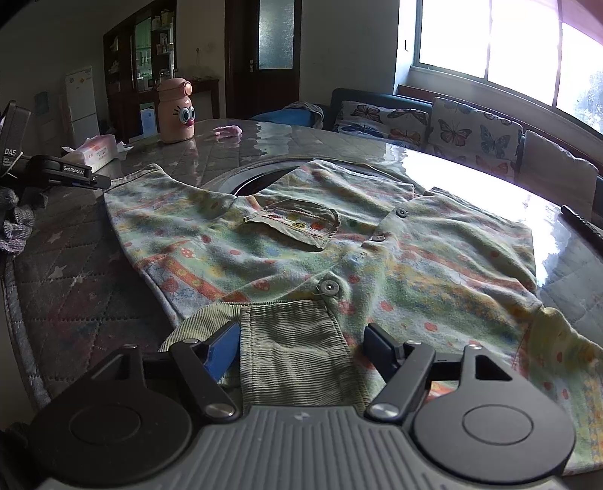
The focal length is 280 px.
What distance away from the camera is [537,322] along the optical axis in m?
0.153

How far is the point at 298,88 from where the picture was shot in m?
1.995

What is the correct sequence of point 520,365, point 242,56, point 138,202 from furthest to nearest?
point 242,56 > point 138,202 > point 520,365

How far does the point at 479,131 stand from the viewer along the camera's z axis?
1.301 m

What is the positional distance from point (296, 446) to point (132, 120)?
500.7 centimetres

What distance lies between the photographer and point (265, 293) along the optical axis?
18.7 cm

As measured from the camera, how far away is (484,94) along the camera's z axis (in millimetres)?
1689

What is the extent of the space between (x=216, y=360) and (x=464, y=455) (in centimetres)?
9.8

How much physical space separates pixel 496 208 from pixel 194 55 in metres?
3.191

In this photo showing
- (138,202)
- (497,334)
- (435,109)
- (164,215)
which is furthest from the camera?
(435,109)

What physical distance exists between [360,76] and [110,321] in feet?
7.110

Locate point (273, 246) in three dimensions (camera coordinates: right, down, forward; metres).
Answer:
(-0.024, -0.013, 0.236)

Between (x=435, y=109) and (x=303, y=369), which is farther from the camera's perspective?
(x=435, y=109)

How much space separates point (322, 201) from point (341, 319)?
185mm

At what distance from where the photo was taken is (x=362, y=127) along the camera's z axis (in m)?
1.601

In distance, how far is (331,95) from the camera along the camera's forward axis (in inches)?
70.76

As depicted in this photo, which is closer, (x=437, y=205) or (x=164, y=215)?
(x=164, y=215)

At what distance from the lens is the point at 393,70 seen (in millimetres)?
1576

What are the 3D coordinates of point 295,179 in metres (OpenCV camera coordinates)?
(-0.009, -0.109, 0.364)

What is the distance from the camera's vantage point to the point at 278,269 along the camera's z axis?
8.20 inches

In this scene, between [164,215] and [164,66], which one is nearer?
[164,215]

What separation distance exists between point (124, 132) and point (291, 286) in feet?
16.058

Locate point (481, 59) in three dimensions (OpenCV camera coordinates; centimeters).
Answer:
(160.3, -180.2, 161.3)
